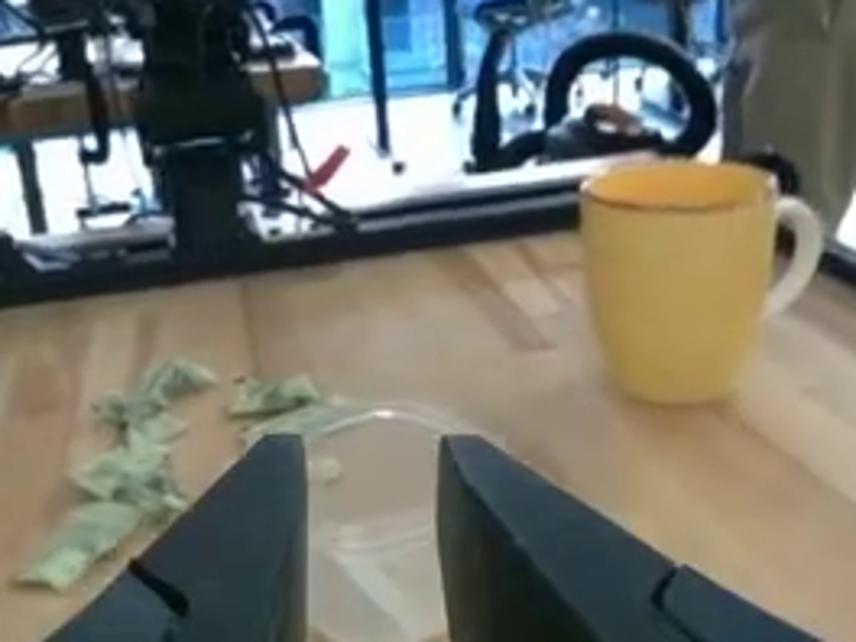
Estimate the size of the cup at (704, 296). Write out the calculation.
Physical size ≈ 11.6 cm
Endpoints: (698, 163), (710, 399)
Apparent size = √((710 − 698)² + (399 − 163)²) = 236 px
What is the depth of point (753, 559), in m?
0.385
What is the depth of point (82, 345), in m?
0.664
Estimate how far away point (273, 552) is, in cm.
7.9
